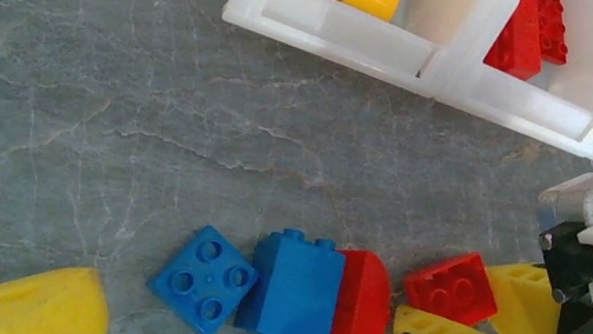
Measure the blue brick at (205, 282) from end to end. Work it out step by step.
Real span: about 3.2 cm
Edge pixels: (177, 254), (233, 310)
Span in the image = sqrt((233 - 177)^2 + (310 - 254)^2) = 79 px
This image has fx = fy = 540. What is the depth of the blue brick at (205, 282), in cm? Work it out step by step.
Distance = focal length * real span / span in the image = 540 * 3.2 / 79 = 21.9 cm
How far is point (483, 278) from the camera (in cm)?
28.1
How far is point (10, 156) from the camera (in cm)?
21.5
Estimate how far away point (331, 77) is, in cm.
30.0
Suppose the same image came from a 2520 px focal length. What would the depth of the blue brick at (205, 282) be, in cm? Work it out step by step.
Distance = focal length * real span / span in the image = 2520 * 3.2 / 79 = 102.1 cm
